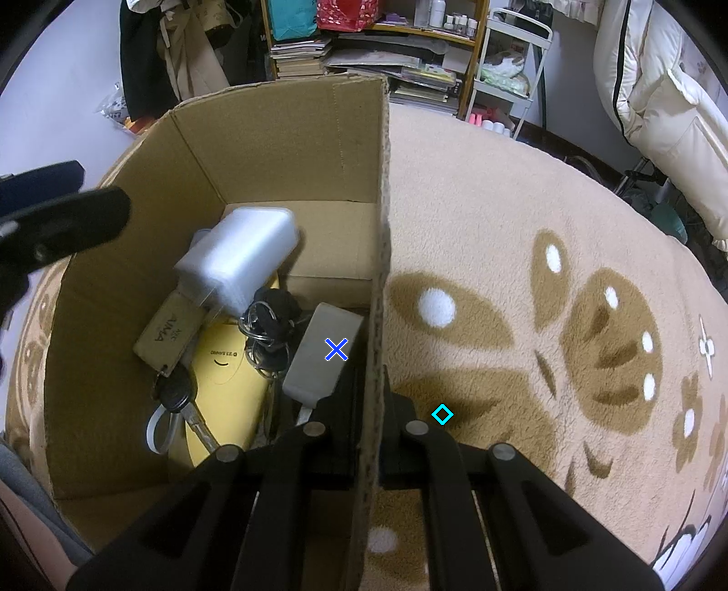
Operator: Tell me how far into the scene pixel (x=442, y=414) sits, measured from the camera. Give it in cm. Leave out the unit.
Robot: 16.1
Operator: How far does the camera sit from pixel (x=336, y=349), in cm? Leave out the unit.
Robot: 13.0
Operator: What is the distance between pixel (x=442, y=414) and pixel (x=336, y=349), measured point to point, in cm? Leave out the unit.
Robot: 8.4
